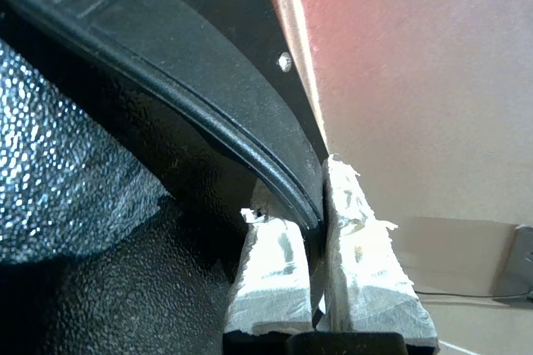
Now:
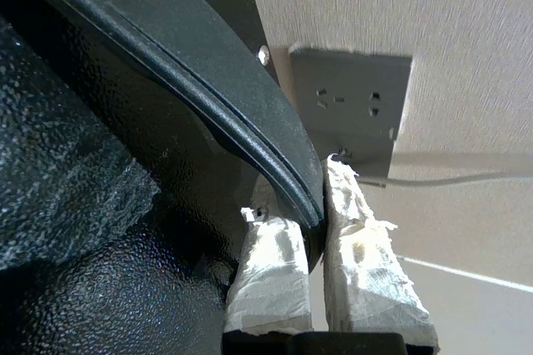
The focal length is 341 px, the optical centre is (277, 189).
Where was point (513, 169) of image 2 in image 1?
out of view
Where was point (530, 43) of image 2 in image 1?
out of view
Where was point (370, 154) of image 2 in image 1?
out of view
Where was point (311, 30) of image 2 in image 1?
out of view
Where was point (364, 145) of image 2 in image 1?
out of view
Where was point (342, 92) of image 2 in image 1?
out of view
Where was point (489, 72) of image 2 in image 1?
out of view
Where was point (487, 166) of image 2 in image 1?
out of view
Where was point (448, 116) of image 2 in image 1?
out of view
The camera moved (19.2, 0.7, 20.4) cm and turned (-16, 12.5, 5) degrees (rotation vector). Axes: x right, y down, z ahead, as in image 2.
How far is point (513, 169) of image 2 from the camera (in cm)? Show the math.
In image 1: out of view, so can't triangulate
Depth by eye ≈ 30.2 cm
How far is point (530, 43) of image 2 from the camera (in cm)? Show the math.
In image 1: out of view, so can't triangulate
Depth by eye ≈ 21.0 cm
